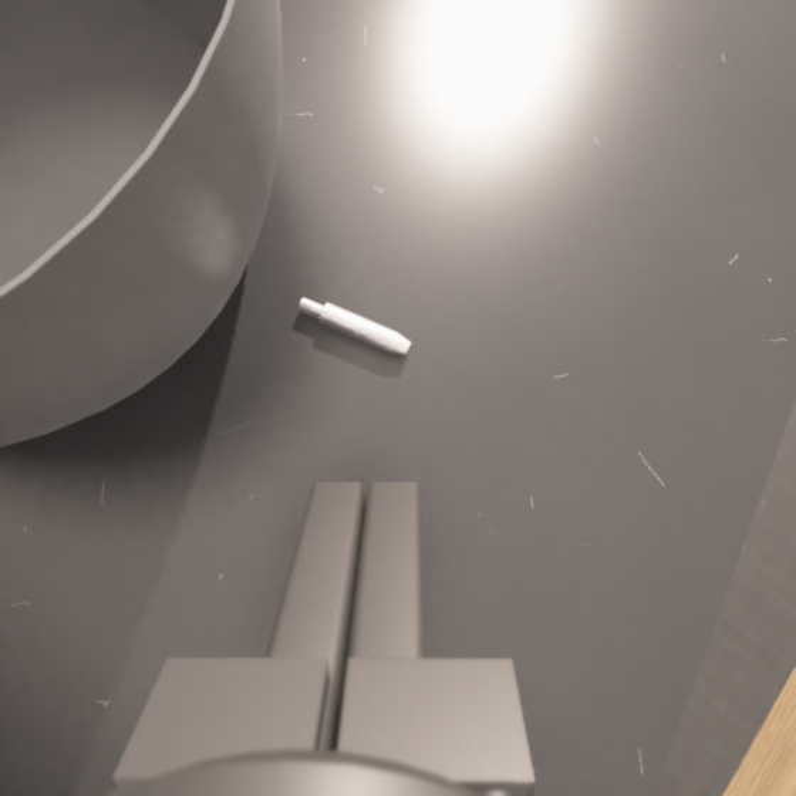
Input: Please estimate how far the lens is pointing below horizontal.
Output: approx. 79 deg
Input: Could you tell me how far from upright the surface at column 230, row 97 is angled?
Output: approx. 0 deg
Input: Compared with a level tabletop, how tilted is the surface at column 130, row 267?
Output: approx. 88 deg
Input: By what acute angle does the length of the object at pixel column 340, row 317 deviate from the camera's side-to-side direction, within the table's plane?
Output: approx. 23 deg
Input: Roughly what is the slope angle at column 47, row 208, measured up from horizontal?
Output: approx. 0 deg
